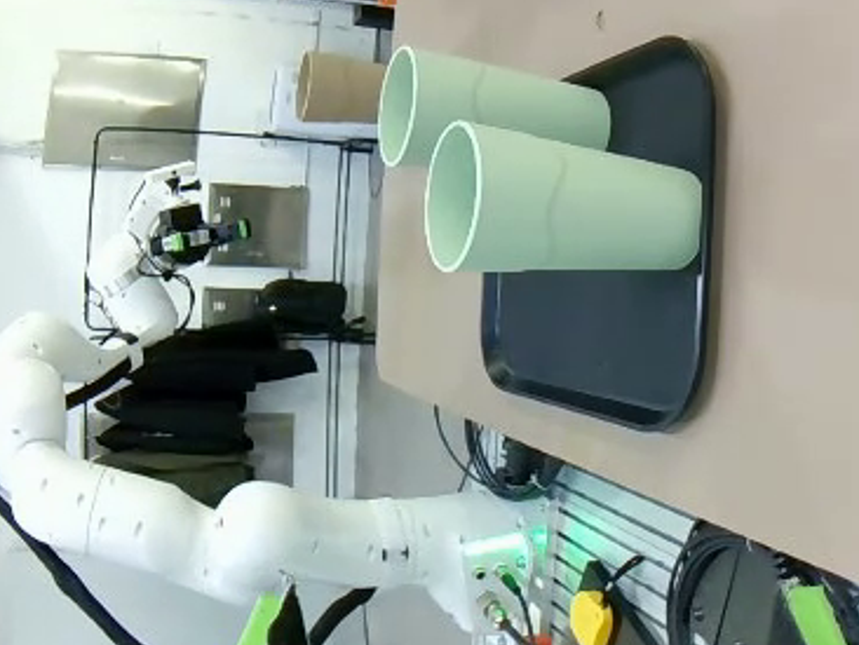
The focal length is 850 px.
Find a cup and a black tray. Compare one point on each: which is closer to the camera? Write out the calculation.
Cup: at (433, 90), depth ≈ 54.4 cm
Black tray: at (599, 345), depth ≈ 63.6 cm
Comparison: 54.4 < 63.6
Closer to the camera: cup
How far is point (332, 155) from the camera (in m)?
4.281
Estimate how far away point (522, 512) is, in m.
1.038
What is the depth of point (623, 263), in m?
0.510
